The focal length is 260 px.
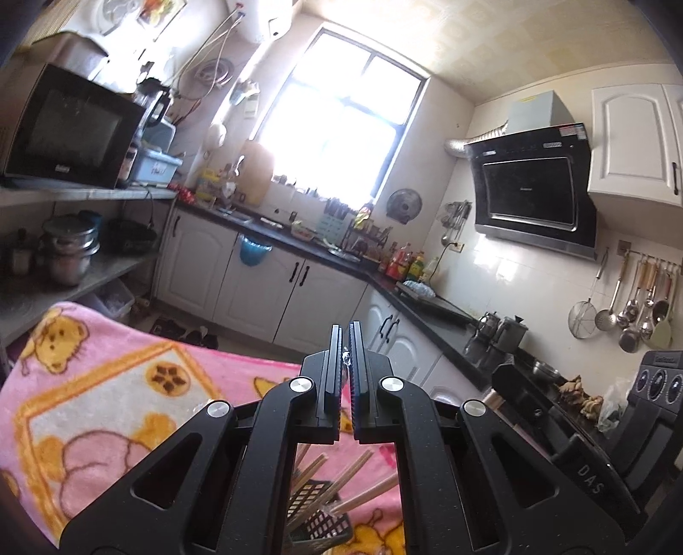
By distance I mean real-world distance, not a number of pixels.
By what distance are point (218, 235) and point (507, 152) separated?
64.72 inches

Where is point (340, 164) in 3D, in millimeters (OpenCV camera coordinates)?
(-5, -885, 2038)

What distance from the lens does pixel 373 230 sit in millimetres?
2027

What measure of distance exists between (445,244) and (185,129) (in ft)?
6.746

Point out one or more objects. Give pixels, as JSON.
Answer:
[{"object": "black basket", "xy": [320, 516]}]

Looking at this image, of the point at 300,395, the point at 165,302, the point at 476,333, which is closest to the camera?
the point at 300,395

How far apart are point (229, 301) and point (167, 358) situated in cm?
107.6

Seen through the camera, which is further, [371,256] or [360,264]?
[371,256]

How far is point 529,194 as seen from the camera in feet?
3.460

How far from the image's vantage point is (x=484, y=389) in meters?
0.599

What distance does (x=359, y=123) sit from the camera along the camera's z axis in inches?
78.79

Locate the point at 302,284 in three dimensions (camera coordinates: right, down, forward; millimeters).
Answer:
(-224, 69, 1521)

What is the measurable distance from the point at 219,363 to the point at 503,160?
1.551 meters

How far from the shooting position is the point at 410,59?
6.006 feet

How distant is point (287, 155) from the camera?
75.83 inches

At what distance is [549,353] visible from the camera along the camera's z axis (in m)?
0.866

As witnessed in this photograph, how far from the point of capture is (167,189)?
114.4cm

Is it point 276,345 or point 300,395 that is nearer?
point 300,395
